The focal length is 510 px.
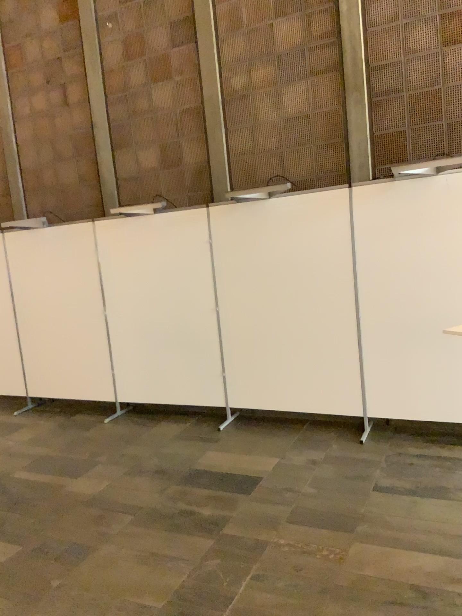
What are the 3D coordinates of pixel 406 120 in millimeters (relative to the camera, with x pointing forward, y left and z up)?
(3846, -1322, 1353)

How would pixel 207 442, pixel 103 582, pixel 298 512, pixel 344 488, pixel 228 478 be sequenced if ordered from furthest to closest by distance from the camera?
pixel 207 442, pixel 228 478, pixel 344 488, pixel 298 512, pixel 103 582

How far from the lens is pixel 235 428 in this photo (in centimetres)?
445

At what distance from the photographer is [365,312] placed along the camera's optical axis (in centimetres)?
396

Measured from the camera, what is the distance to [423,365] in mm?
3842

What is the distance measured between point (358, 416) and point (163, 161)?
9.37ft

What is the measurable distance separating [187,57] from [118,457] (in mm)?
3435

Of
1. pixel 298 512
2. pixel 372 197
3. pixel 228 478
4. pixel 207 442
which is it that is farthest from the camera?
pixel 207 442

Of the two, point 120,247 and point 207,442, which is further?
point 120,247

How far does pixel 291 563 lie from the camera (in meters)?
2.55

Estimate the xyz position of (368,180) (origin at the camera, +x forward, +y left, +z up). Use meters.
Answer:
(3.96, -1.06, 0.93)

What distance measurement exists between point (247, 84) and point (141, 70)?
1.10 metres

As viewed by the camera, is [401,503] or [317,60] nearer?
[401,503]

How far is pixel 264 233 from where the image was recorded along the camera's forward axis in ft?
13.9

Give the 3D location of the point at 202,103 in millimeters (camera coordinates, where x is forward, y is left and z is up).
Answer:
(4512, 244, 1735)

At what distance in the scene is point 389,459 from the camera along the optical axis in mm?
3568

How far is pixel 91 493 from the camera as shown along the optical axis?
3.48 meters

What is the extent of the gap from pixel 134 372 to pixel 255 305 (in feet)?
4.79

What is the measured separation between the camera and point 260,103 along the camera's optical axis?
4305mm

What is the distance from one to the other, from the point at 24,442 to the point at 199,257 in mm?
2229

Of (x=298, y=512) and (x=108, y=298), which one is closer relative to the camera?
(x=298, y=512)

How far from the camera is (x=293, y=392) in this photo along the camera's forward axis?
171 inches

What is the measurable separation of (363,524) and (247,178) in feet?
9.50
